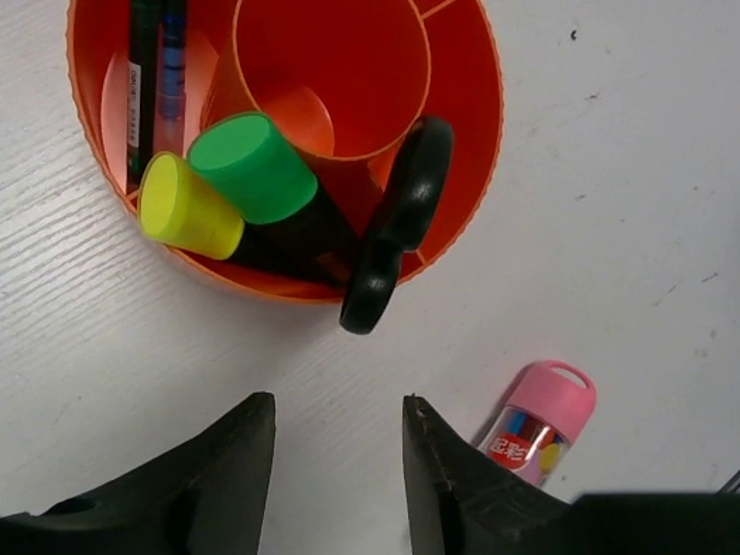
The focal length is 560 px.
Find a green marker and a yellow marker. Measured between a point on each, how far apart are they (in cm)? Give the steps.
Green marker: pixel (243, 156), depth: about 14.7 cm
Yellow marker: pixel (184, 215), depth: about 16.2 cm
Offset across the image: about 2.4 cm
Depth offset = 16.2 - 14.7 = 1.5 cm
Straight-line distance = sqrt(offset across the image^2 + depth offset^2) = sqrt(2.4^2 + 1.5^2) = 2.8 cm
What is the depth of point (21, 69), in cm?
23.5
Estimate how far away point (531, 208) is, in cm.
33.0
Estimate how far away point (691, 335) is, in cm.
38.4
